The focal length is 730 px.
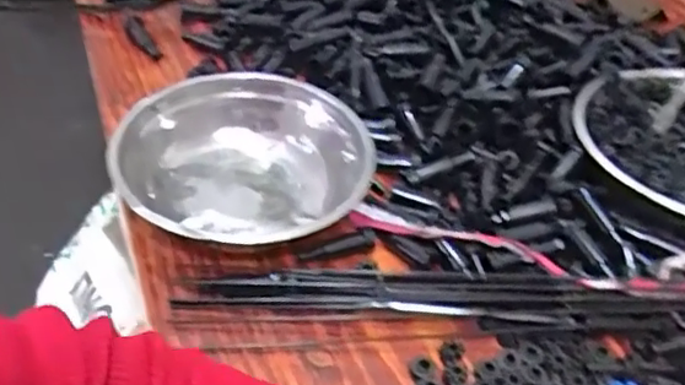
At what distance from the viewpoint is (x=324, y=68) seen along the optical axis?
0.801 metres

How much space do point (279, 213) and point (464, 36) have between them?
33.5 cm

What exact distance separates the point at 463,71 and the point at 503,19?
0.110 meters

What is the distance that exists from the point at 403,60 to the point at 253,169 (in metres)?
0.214

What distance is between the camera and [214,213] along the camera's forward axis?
2.150 feet

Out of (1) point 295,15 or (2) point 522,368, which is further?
(1) point 295,15

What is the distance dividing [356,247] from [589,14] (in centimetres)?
49.4

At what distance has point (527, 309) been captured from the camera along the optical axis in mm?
583

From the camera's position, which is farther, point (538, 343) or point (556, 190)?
point (556, 190)

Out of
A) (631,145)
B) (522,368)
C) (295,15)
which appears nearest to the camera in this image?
(522,368)

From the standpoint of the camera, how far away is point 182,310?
0.573 metres

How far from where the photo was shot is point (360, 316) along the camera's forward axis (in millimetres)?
577

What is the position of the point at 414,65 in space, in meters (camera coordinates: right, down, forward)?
(0.074, -0.133, 0.797)

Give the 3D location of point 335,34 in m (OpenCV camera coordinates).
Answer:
(-0.009, -0.179, 0.855)

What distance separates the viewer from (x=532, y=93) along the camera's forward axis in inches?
30.38

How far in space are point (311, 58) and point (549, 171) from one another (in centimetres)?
28.0

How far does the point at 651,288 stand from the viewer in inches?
23.56

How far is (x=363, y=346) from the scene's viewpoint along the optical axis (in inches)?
22.45

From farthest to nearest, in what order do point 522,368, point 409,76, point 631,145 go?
point 409,76 → point 631,145 → point 522,368

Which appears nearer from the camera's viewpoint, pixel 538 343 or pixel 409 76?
pixel 538 343

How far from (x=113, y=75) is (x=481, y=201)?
44.8 cm

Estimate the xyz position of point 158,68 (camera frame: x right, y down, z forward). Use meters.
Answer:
(-0.209, -0.141, 0.829)

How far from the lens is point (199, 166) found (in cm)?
70.2
